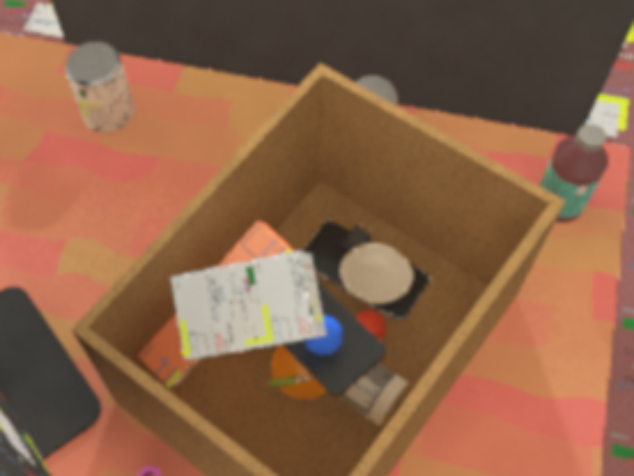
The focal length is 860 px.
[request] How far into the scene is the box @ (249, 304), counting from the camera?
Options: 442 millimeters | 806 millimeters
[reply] 806 millimeters
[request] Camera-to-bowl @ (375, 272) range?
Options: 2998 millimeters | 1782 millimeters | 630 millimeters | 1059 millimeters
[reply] 1059 millimeters
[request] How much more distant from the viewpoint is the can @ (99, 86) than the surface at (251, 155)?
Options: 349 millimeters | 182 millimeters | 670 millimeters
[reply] 182 millimeters
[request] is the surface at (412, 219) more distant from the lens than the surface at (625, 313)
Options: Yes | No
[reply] No
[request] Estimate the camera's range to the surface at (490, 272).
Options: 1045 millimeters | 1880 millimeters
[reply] 1045 millimeters
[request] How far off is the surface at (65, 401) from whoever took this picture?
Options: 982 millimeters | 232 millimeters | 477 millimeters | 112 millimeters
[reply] 982 millimeters
